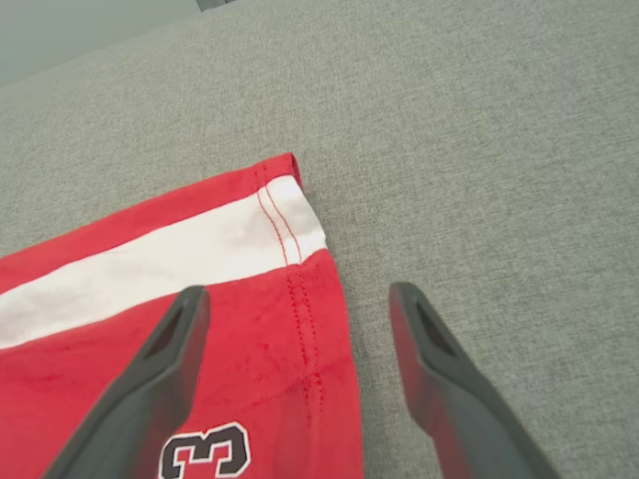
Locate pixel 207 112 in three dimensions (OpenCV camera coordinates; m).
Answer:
(-0.062, -0.071, 0.253)

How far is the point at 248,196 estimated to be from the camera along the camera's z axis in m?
0.18

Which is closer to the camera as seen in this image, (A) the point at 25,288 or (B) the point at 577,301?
(B) the point at 577,301

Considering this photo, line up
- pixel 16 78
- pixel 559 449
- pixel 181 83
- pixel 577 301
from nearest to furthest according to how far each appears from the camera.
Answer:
pixel 559 449
pixel 577 301
pixel 181 83
pixel 16 78

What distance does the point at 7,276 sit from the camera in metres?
0.20

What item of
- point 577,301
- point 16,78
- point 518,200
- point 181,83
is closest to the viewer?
point 577,301

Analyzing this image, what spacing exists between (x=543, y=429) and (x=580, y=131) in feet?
0.38

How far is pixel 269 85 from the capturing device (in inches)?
9.99

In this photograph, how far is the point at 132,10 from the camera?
0.61 m

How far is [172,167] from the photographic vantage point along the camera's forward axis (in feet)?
0.76

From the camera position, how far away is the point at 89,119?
0.930 feet

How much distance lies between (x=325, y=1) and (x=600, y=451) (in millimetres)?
284

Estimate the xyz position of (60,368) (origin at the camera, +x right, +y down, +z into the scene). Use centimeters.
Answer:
(-10.3, 5.1, 17.0)

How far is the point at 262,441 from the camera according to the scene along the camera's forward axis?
13.3cm

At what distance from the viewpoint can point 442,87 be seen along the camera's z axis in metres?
0.22

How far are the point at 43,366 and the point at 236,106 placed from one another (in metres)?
0.16

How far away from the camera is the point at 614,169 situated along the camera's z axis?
173 mm

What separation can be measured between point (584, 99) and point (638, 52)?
0.122 ft

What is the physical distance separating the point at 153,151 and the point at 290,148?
0.08m

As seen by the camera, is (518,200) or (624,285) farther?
(518,200)

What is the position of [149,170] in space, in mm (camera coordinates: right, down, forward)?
(-90, -37, 235)

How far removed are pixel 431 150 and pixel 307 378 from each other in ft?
0.37

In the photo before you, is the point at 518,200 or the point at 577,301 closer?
the point at 577,301
